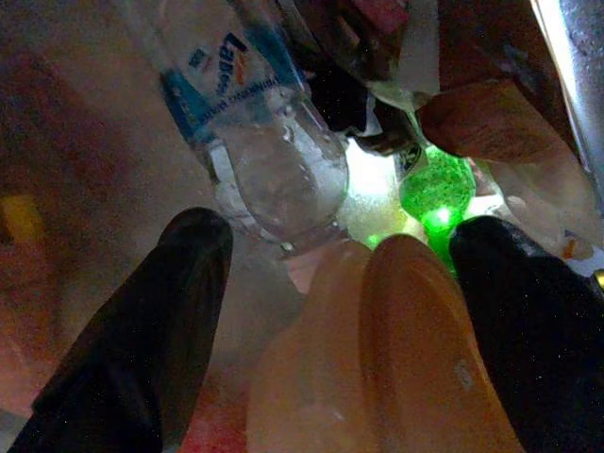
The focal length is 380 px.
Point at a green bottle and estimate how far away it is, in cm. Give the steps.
Position in the image: (437, 184)
Edges: (399, 194), (463, 214)
Span in pixels = √((463 - 399)² + (214 - 194)²) = 67 px
True span ≈ 6.1 cm
Distance from the camera = focal length × true span / span in pixels = 380 × 6.1 / 67 = 34.6 cm
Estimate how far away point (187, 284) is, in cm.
6.8
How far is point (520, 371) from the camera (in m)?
0.07
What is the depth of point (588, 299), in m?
0.06
